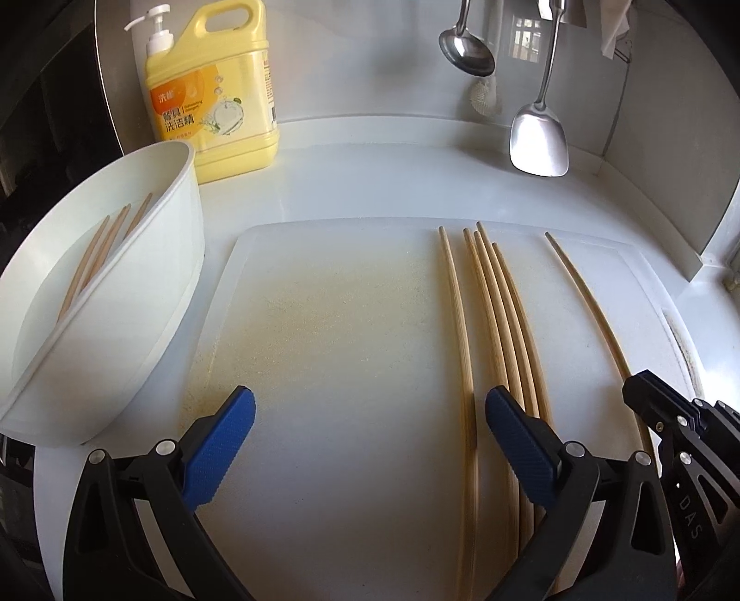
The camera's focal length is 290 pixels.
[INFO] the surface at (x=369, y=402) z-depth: 4.6 inches
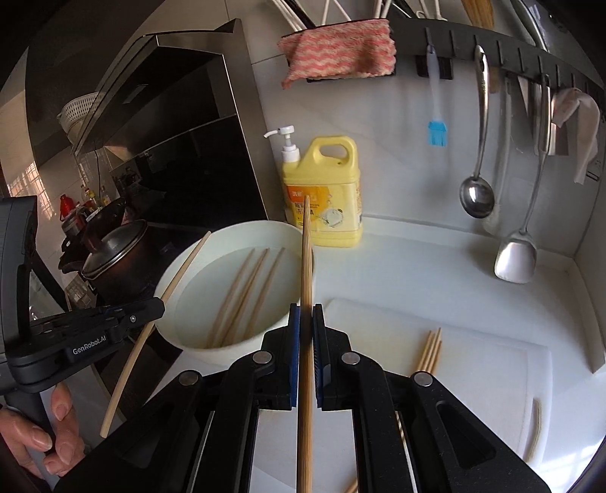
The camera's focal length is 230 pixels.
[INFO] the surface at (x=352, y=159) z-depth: 13.8 inches
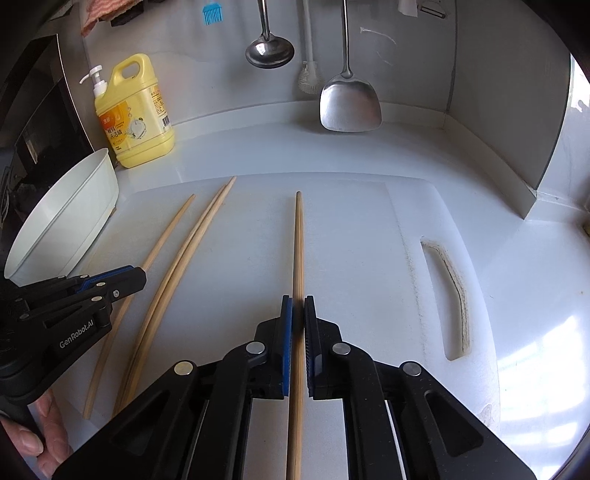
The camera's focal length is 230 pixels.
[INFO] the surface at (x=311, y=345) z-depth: 3.2 inches
